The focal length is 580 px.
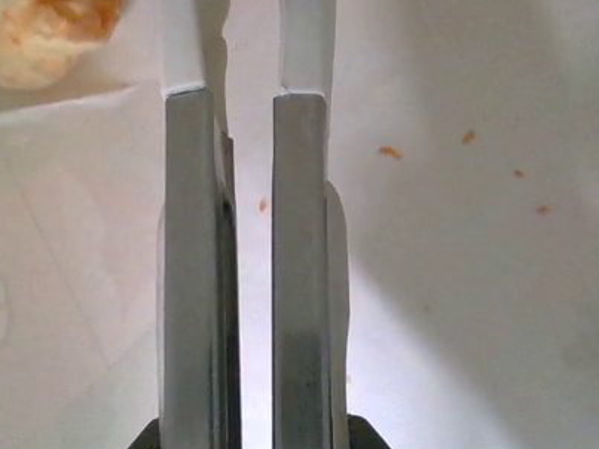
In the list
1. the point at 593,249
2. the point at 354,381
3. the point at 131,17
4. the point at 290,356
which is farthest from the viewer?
the point at 131,17

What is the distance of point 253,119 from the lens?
184 mm

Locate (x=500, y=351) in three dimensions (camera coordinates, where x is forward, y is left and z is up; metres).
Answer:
(0.161, -0.054, -0.034)

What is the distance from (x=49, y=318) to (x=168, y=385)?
15.8 centimetres

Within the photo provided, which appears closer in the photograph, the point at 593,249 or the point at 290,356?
the point at 290,356

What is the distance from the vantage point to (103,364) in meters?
0.204

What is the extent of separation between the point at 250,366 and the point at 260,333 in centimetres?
1.1

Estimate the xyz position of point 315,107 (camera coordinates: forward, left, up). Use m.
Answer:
(0.083, -0.002, 0.016)

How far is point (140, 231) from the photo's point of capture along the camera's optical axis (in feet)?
0.649

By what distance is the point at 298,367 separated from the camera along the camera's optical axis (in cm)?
7.4

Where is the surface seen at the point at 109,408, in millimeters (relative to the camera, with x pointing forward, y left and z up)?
(203, 69, -67)

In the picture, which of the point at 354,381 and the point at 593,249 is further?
the point at 354,381

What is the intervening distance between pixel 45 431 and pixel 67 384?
23 millimetres

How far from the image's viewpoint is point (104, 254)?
0.203m

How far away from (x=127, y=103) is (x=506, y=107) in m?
0.121

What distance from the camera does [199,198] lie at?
80 mm

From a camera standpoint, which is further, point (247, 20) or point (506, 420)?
point (247, 20)

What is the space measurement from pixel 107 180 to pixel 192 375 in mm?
143

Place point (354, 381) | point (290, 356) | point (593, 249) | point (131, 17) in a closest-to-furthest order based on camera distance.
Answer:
point (290, 356) → point (593, 249) → point (354, 381) → point (131, 17)

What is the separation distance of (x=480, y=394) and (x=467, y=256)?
38 millimetres

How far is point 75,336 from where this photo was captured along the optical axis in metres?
0.208

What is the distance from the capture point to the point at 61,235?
0.209 m

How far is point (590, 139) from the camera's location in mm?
154
